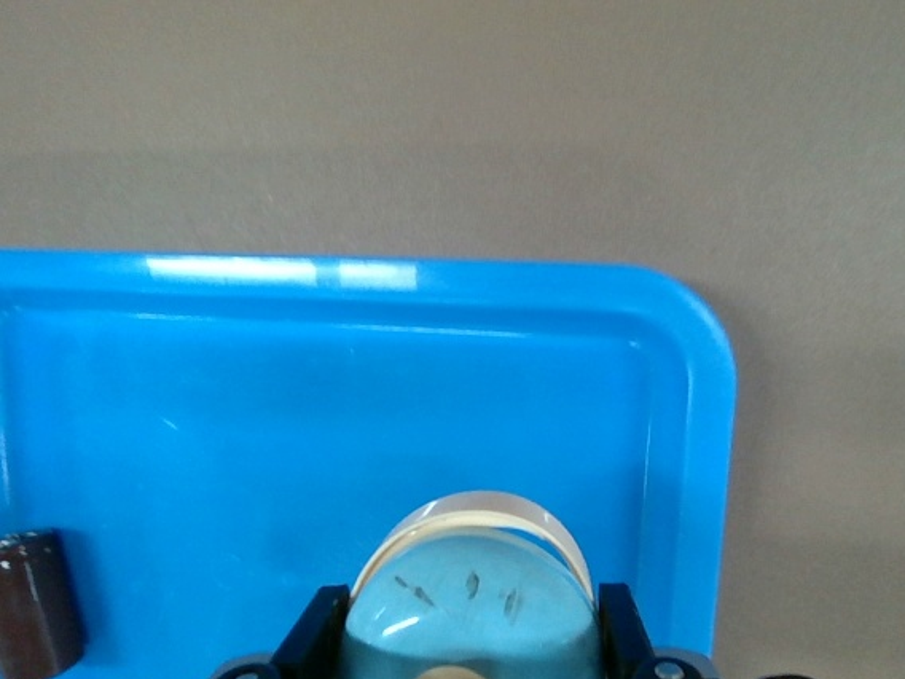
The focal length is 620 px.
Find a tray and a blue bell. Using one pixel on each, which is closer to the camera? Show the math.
Tray: pixel (241, 399), depth ≈ 25.2 cm
Blue bell: pixel (474, 638), depth ≈ 11.9 cm
Comparison: 11.9 < 25.2
Closer to the camera: blue bell
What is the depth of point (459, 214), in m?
0.22
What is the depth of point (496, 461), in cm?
23.2
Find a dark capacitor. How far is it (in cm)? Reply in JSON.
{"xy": [31, 606], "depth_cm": 26.5}
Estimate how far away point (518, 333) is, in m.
0.22
